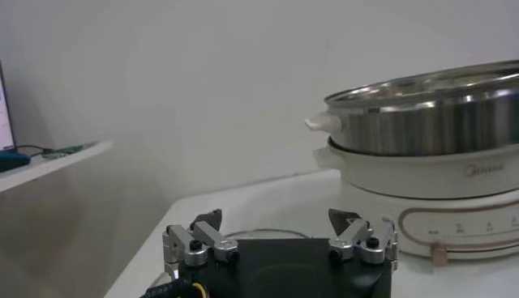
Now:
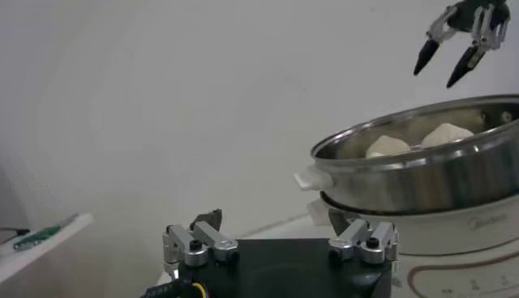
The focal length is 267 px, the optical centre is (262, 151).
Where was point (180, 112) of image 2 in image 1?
[201, 56]
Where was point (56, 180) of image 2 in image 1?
[80, 108]
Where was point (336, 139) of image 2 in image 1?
[351, 94]
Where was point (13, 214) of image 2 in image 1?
[41, 135]
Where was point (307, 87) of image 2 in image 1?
[331, 44]
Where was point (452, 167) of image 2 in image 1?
[461, 111]
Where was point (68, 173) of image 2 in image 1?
[91, 103]
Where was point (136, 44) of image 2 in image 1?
out of view
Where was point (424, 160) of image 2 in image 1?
[433, 103]
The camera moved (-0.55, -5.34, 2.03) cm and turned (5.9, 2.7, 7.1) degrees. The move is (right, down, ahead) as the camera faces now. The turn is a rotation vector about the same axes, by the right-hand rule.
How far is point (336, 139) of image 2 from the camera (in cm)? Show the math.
Same point in image 1: (351, 94)
Lens distortion: small
Without the rotation = (351, 94) rotated by (-5.9, -2.7, -7.1) degrees = (330, 113)
Parallax in y = 113 − 139 = -26 px
Pixels from centre = 113 − 151 = -38 px
Depth = (focal length × move down − pixels from centre × move ahead) / parallax = (267 × (-5.34) − (-38) × 2.03) / (-26) = (-1425.78 − (-77.14)) / (-26) = -1348.64 / (-26) = 51.9 cm
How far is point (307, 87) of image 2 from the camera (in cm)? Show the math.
Same point in image 1: (331, 44)
Lens distortion: small
Without the rotation = (331, 44) rotated by (-5.9, -2.7, -7.1) degrees = (304, 69)
Parallax in y = 69 − 87 = -18 px
Pixels from centre = 69 − 151 = -82 px
Depth = (focal length × move down − pixels from centre × move ahead) / parallax = (267 × (-5.34) − (-82) × 2.03) / (-18) = (-1425.78 − (-166.46)) / (-18) = -1259.32 / (-18) = 70.0 cm
